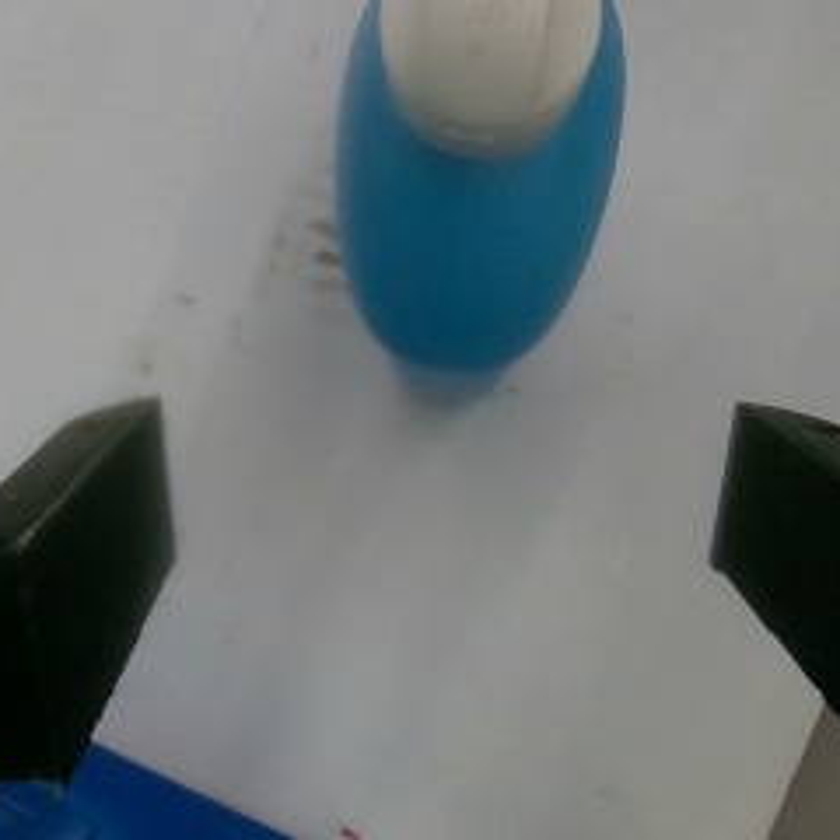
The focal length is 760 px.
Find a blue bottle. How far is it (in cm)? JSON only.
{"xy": [484, 89], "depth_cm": 11.0}
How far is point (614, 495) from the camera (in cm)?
29.2
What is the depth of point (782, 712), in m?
0.286
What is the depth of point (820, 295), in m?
0.286
